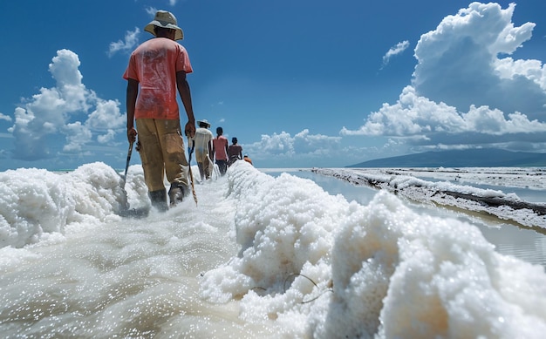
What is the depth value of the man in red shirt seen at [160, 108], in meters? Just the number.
3.17
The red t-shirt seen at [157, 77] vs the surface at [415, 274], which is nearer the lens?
surface at [415, 274]
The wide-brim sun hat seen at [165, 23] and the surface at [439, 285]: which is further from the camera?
wide-brim sun hat seen at [165, 23]
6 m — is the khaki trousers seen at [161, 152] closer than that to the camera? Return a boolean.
true
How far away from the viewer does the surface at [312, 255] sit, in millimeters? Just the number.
1389
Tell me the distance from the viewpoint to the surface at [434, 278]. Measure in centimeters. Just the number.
96
